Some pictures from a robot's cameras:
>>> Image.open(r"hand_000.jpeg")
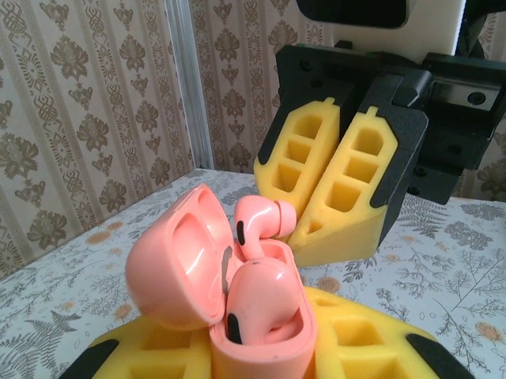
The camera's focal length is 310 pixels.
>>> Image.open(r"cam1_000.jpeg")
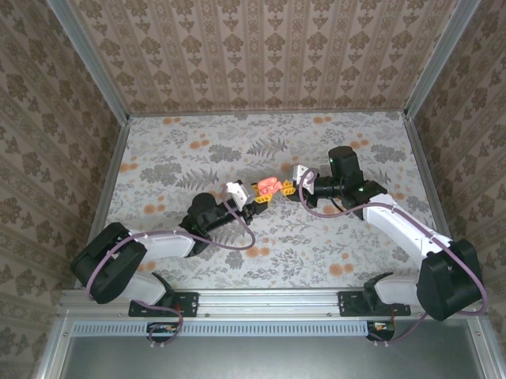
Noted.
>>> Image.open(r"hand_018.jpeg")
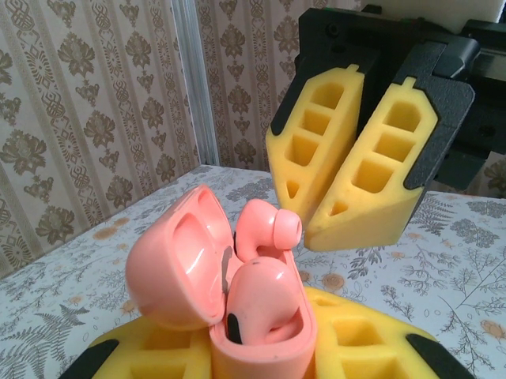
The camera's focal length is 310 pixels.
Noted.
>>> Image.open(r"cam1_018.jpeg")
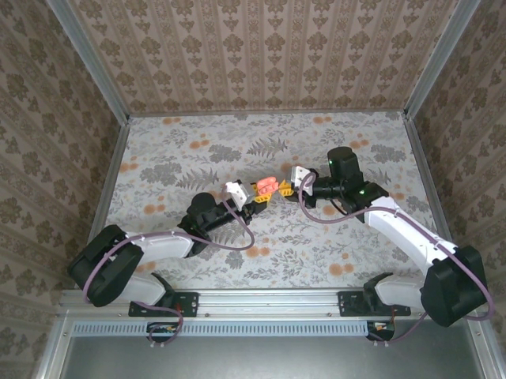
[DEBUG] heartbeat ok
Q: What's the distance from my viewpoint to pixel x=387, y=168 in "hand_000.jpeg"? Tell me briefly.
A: About 108 millimetres from the camera.
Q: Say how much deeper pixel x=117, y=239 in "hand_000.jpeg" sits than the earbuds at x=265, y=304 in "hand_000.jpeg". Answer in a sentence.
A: It's 470 millimetres farther away.
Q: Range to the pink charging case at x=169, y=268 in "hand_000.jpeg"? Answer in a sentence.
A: The depth is 51 millimetres.
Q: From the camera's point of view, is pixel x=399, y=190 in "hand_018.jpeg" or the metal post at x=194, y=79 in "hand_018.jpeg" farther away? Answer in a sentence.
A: I'd go with the metal post at x=194, y=79 in "hand_018.jpeg".
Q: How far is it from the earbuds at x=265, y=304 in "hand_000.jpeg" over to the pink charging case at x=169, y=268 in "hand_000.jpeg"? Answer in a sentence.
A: The distance is about 20 millimetres.
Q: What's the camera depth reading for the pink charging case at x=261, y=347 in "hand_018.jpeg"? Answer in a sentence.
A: It's about 56 millimetres away.
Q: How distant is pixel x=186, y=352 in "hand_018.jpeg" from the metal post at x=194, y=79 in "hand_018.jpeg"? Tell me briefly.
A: Straight line: 804 millimetres.
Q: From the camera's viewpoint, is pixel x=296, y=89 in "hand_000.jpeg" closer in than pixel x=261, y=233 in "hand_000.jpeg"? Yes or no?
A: No.
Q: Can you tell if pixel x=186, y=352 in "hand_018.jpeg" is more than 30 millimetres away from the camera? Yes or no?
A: Yes.
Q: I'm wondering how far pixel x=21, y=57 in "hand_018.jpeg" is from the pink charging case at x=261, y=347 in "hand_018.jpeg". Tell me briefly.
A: Around 604 millimetres, point to point.
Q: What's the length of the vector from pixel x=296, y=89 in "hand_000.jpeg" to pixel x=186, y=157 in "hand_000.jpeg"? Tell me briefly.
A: Close to 737 millimetres.
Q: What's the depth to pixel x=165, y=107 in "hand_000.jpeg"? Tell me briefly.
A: 756 millimetres from the camera.
